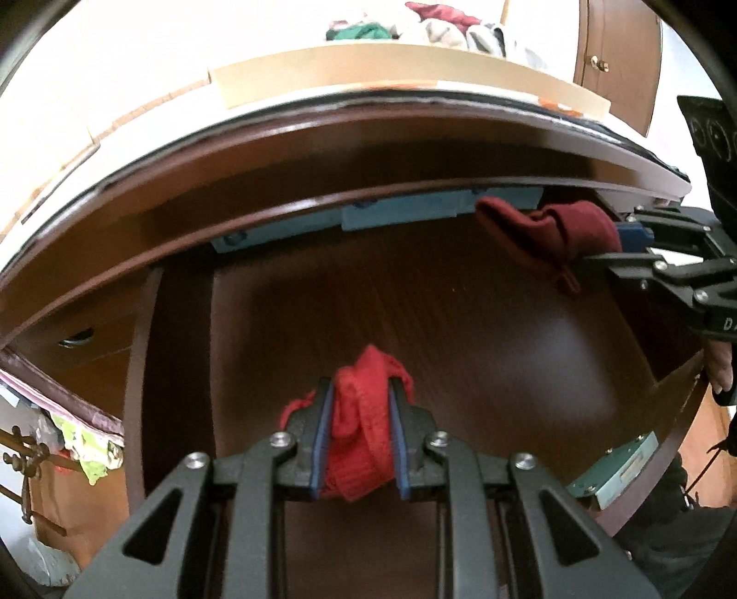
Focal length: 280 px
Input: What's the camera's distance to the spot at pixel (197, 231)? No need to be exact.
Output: 10 cm
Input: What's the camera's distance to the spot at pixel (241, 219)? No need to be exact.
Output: 10 cm
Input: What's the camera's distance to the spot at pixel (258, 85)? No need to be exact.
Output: 9 cm
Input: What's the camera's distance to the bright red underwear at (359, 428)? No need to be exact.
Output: 10 cm
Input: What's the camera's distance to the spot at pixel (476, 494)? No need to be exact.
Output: 5 cm
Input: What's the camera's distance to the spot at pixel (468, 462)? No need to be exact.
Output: 6 cm
